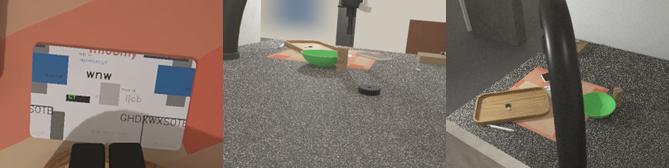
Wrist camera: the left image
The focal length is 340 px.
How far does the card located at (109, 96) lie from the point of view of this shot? 18.4 cm
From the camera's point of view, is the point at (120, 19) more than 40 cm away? No
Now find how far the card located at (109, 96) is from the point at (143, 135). 3.0 cm
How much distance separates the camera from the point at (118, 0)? 16.7 cm
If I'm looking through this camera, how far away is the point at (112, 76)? 18.0 cm
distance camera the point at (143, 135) 19.2 cm
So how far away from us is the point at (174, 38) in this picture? 17.4 cm
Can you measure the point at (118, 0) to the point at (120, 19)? 1.0 cm
